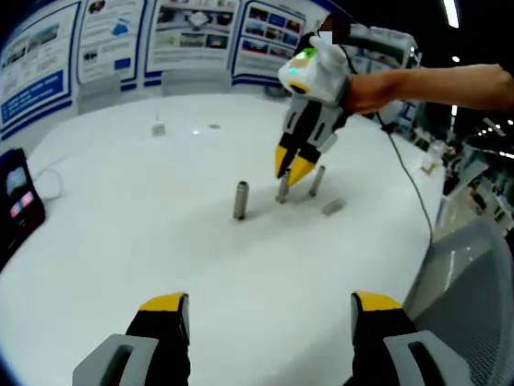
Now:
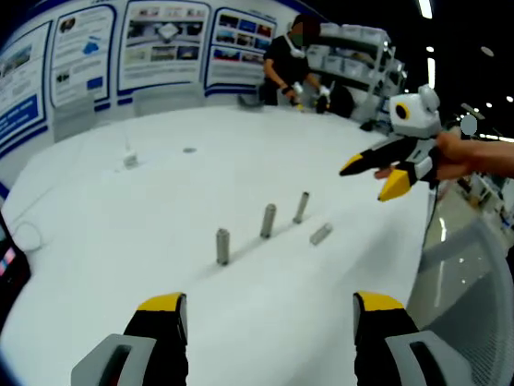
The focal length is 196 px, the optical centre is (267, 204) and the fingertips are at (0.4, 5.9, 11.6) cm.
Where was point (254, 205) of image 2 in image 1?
[271, 176]
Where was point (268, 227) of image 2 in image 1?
[284, 193]
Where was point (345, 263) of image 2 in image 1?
[355, 239]
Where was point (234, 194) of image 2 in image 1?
[255, 165]
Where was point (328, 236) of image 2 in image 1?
[341, 210]
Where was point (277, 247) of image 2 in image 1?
[291, 214]
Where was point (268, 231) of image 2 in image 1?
[283, 196]
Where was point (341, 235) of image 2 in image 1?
[353, 210]
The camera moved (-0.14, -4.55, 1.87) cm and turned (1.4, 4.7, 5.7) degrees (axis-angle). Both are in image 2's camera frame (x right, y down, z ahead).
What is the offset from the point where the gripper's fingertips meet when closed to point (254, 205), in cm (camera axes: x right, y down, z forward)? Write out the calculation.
Same point in image 1: (271, 176)
Lens distortion: small
Without the rotation = (271, 176) rotated by (-1.4, -4.7, -5.7) degrees = (252, 181)
Shift in y = 181 − 205 = -24 px
Pixels from centre = 181 − 204 = -23 px
Depth = (focal length × move down − pixels from centre × move ahead) ÷ shift = (196 × (-4.55) − (-23) × 1.87) ÷ (-24) = (-891.8 − (-43.01)) ÷ (-24) = -848.79 ÷ (-24) = 35.4 cm
Right of the camera = (x − centre x) × depth ÷ focal length = (254 − 267) × 35.4 ÷ 196 = -2.3 cm
Down from the camera = (y − centre y) × depth ÷ focal length = (205 − 204) × 35.4 ÷ 196 = 0.2 cm
Offset = (right, down, depth) − fingertips = (-2.3, 0.2, 35.4) − (0.4, 5.9, 11.6) = (-2.7, -5.7, 23.8) cm
Between the fingers? no
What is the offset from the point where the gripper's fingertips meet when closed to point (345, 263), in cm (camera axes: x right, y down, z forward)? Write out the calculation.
Same point in image 1: (355, 239)
Lens distortion: too large to triangulate
Estimated depth ≈ 27.2 cm
Right of the camera ≈ 11.9 cm
Down from the camera ≈ 9.0 cm
Offset = (right, down, depth) − fingertips = (11.9, 9.0, 27.2) − (0.4, 5.9, 11.6) = (11.5, 3.1, 15.6) cm
Between the fingers? no
